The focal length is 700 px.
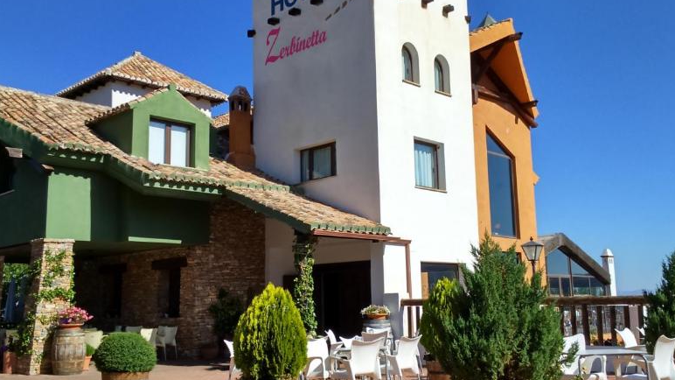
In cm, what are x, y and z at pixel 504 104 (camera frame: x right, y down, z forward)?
(503, -256, 2086)

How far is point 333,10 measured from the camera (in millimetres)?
17262

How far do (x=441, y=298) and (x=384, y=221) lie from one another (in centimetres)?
589

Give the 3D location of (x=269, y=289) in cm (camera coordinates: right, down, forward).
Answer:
(-75, 110, 772)

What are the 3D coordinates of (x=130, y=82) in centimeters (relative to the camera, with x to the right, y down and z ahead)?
(-626, -324, 2094)

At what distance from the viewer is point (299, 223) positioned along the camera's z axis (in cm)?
1389

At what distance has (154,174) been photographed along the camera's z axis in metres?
14.2

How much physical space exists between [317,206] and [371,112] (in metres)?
2.50

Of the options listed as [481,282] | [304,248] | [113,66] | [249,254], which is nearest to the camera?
[481,282]

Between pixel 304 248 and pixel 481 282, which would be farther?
pixel 304 248

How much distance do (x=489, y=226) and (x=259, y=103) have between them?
7171mm

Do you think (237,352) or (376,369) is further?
(376,369)

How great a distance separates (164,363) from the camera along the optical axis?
15.5 meters

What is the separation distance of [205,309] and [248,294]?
1.21m

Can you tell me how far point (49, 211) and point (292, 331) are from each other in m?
8.83

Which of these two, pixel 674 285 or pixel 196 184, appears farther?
pixel 196 184

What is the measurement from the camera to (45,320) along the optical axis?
14029mm

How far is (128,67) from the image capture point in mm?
21499

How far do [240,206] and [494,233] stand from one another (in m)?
7.06

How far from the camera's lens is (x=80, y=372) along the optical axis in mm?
14006

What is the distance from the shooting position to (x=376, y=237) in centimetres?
1501

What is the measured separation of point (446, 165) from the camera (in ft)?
57.6

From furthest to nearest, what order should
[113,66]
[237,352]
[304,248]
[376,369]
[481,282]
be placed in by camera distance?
[113,66] → [304,248] → [376,369] → [237,352] → [481,282]
